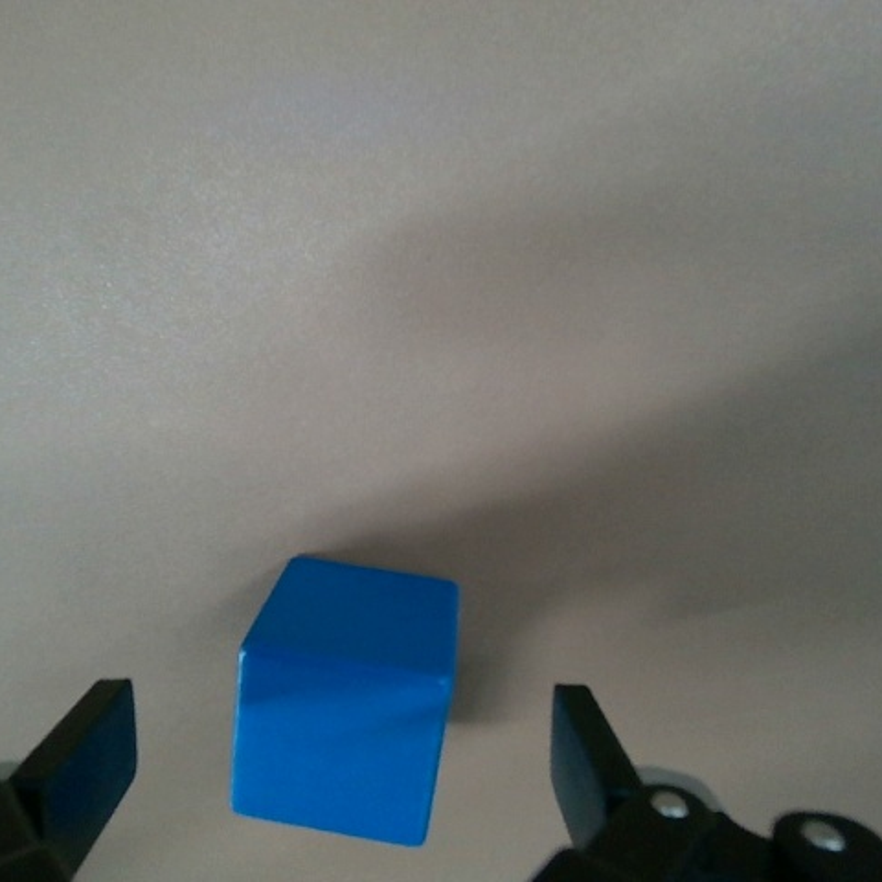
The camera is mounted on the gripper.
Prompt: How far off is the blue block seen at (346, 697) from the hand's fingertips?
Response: 0.5 cm

